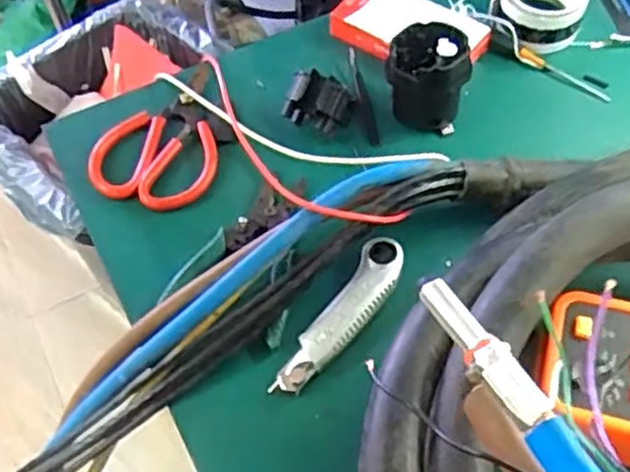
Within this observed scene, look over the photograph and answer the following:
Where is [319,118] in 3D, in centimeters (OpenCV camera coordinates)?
(0.4, -10.9, 67.5)

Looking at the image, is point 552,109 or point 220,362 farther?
point 552,109

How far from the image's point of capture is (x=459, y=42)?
65.2cm

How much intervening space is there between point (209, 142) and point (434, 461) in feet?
1.258

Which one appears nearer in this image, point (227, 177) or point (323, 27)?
point (227, 177)

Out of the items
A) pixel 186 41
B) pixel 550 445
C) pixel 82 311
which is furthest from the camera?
pixel 82 311

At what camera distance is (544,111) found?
72.4cm

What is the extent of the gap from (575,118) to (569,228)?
0.273 meters

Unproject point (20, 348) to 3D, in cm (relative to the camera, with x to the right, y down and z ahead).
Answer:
(-66.1, 25.3, 160.8)

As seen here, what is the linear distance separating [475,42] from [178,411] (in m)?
0.470

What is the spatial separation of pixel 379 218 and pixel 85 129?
31.7 centimetres

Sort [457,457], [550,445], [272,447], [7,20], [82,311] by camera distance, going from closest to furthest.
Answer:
[550,445] < [457,457] < [272,447] < [82,311] < [7,20]

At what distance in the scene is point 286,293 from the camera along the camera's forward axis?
1.849ft

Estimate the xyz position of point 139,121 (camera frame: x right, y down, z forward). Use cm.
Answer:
(-17.1, -11.2, 70.4)

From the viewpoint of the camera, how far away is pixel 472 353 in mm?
275

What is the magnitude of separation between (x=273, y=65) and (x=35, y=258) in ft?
3.708

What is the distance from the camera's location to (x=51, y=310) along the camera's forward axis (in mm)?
1623

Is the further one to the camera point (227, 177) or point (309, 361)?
point (227, 177)

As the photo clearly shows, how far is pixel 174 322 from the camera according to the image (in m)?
0.559

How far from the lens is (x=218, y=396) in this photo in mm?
549

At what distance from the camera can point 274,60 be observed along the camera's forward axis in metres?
0.741

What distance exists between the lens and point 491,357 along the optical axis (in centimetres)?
27.1

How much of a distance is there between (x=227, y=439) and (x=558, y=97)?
46.6 centimetres
